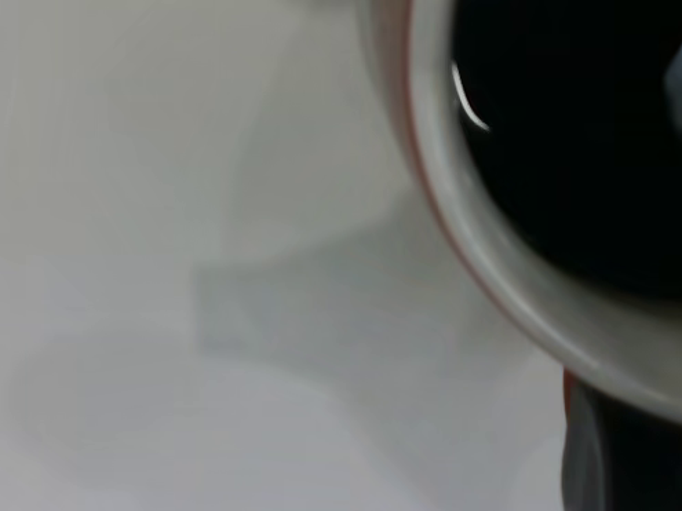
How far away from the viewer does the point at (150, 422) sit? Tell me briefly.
The point at (150, 422) sits 220mm from the camera.
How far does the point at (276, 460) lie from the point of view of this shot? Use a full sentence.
Along the camera's viewing axis, the point at (276, 460) is 221mm out.
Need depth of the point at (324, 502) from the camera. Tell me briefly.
The depth of the point at (324, 502) is 223mm.
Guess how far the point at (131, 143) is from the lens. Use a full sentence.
The estimated depth of the point at (131, 143) from the camera is 195mm.
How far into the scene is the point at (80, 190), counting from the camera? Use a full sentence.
The point at (80, 190) has a depth from the camera of 201mm.
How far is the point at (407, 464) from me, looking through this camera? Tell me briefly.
The camera depth at the point at (407, 464) is 217mm.
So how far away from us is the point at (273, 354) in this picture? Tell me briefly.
The point at (273, 354) appears at a camera distance of 210mm.
